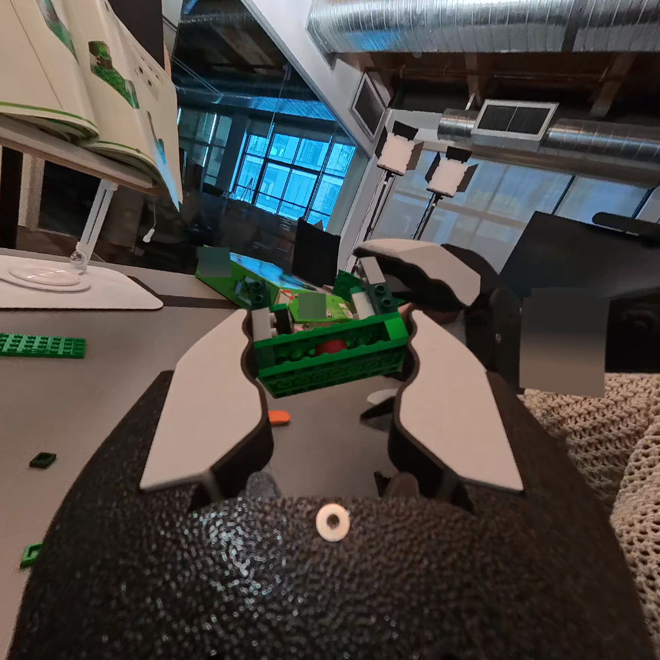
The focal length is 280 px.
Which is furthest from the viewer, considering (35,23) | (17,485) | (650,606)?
(35,23)

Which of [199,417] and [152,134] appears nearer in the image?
[199,417]

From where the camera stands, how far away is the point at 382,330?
0.123 meters

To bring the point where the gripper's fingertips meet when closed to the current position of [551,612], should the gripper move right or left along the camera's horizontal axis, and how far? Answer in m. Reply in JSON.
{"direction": "right", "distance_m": 0.032}

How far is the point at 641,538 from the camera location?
192mm

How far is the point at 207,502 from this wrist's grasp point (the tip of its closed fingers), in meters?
0.098

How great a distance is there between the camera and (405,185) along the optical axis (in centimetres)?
436.3

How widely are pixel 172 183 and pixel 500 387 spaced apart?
50.1 cm

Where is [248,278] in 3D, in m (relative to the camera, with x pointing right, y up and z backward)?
(-0.159, 0.100, -0.543)

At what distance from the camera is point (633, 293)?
5.63 inches

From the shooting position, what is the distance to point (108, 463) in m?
0.062

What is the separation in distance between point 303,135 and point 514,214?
3.604 m

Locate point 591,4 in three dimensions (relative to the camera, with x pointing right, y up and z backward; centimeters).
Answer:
(153.5, 191.2, -162.5)

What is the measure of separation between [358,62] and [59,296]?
427.6 centimetres

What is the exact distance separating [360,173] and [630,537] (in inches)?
194.81

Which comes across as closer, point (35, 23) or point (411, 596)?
point (411, 596)

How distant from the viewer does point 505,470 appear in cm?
6.2

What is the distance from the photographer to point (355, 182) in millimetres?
4420

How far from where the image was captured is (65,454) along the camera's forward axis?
0.169m

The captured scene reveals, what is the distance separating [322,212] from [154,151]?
4.799 metres

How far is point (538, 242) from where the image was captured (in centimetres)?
245.8

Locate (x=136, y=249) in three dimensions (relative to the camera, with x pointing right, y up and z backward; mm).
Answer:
(-1741, 724, -2498)

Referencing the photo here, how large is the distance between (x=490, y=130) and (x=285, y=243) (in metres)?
2.748

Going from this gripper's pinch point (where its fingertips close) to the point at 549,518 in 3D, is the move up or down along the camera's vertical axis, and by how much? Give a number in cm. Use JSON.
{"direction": "down", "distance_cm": 4.6}

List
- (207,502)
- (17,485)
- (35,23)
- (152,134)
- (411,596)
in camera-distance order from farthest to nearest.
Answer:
(152,134) → (35,23) → (17,485) → (207,502) → (411,596)

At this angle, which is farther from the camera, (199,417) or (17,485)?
(17,485)

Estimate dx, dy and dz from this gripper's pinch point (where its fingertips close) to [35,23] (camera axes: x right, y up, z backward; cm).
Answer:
(-23.3, 23.3, -7.4)
